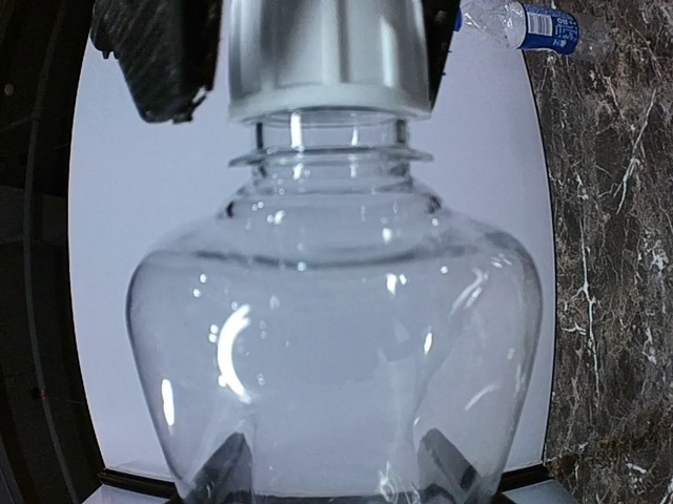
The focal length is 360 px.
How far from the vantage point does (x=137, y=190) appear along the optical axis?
1.966ft

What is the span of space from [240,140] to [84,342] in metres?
0.512

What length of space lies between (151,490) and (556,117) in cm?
104.3

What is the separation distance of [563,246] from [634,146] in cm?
22.8

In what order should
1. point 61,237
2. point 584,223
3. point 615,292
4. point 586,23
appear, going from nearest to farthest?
point 586,23
point 615,292
point 584,223
point 61,237

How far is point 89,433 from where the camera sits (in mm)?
2193

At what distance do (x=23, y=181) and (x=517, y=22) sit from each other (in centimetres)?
264.8

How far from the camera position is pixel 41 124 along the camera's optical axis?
176.0 cm

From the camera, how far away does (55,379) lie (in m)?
2.032

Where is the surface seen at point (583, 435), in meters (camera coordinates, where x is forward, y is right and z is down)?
(0.416, 0.400, 0.285)

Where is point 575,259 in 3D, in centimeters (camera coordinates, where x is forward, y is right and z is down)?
(47.0, 38.6, 1.0)

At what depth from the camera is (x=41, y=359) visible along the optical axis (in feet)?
6.345

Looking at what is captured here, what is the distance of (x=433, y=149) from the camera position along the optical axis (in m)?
0.580

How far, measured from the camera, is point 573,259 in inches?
18.72

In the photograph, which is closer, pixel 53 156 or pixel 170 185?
pixel 170 185

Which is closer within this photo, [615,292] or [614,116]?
[614,116]

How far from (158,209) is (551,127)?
699 mm

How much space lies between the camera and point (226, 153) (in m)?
0.597

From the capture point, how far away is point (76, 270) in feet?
1.982

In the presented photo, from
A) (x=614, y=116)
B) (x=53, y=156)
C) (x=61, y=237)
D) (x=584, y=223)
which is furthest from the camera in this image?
(x=61, y=237)

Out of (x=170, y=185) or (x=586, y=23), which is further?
(x=170, y=185)

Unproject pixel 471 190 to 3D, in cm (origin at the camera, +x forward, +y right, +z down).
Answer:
(57.4, 24.4, -10.7)

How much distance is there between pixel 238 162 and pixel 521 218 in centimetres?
50.1
